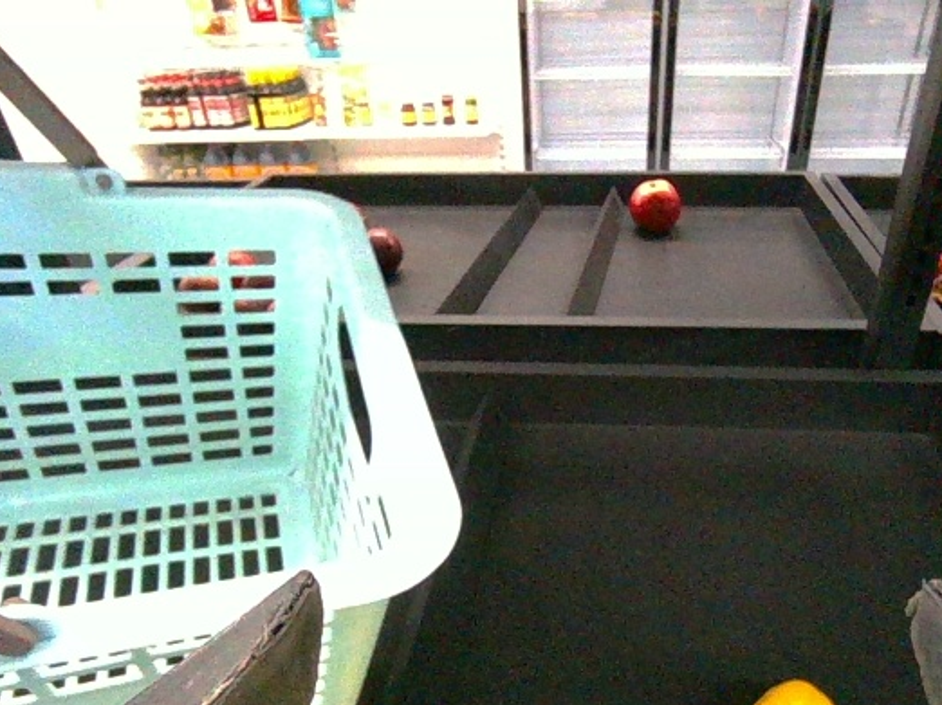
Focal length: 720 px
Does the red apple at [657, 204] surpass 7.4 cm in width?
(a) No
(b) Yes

(b)

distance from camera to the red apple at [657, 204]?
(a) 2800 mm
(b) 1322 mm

(b)

